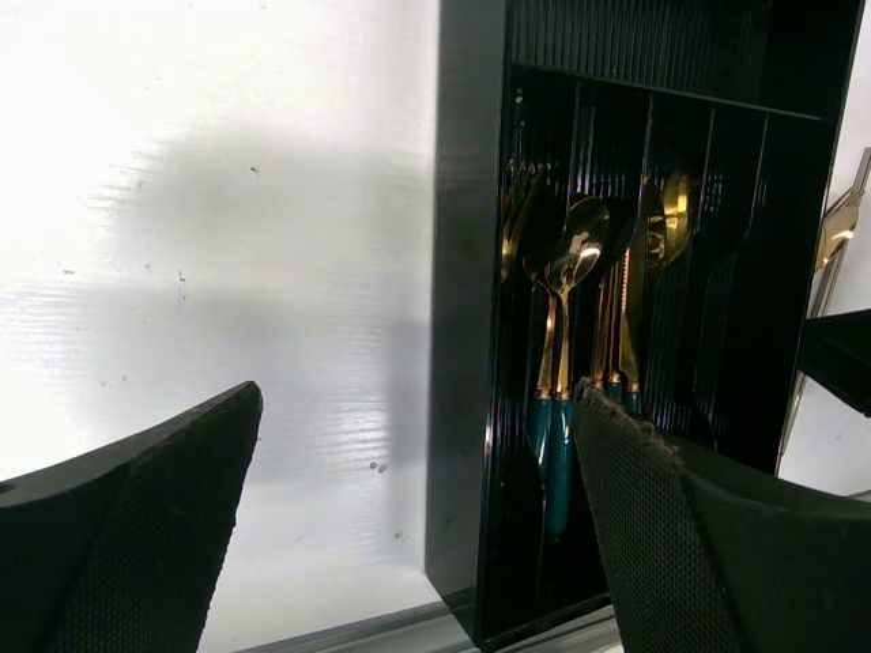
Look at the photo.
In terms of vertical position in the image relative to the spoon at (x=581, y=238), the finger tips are further down.
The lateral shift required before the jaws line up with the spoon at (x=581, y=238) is 72 millimeters to the right.
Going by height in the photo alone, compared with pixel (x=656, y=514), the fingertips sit higher.
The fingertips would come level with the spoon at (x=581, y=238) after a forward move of 108 millimeters.
